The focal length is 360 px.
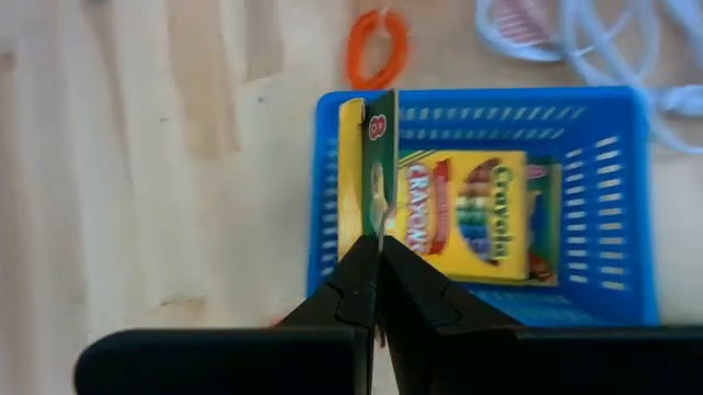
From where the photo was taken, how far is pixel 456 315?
0.203 feet

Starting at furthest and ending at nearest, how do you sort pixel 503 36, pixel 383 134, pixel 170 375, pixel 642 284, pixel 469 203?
pixel 503 36, pixel 469 203, pixel 642 284, pixel 383 134, pixel 170 375

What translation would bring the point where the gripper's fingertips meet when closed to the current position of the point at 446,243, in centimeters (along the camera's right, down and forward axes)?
(4.0, 0.6, 8.2)

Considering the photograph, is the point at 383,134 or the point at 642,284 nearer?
the point at 383,134

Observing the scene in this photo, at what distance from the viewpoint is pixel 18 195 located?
260 millimetres

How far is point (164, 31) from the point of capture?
0.255 metres

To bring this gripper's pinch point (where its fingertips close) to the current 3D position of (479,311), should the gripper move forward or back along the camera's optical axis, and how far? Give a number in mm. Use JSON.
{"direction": "back", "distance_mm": 46}

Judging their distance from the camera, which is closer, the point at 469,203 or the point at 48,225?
the point at 469,203

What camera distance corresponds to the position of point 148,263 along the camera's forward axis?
24.0 cm

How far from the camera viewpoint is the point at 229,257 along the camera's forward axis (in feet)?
0.761

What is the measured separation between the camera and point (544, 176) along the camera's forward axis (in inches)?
7.62

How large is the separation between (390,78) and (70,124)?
0.762 feet

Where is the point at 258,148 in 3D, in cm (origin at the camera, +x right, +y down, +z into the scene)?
(-6.1, -3.1, 23.6)

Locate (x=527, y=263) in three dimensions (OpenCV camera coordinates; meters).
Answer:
(0.093, 0.036, 0.188)

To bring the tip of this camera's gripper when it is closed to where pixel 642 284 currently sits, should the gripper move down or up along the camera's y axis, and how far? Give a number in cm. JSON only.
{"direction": "down", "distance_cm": 1.9}

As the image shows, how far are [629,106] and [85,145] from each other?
329 millimetres

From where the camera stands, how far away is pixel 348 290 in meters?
0.071

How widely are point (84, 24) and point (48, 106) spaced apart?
6.7cm

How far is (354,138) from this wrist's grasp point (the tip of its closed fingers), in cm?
3.8

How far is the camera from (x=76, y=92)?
26.1cm

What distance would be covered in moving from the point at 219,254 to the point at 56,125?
0.160 meters

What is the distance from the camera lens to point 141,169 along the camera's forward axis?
247mm

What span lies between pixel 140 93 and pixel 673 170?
340mm

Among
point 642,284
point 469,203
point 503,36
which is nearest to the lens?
point 642,284

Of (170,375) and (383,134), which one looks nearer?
(170,375)

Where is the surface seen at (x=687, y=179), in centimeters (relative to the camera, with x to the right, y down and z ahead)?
(18.7, -0.9, 19.8)

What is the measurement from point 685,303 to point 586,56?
145mm
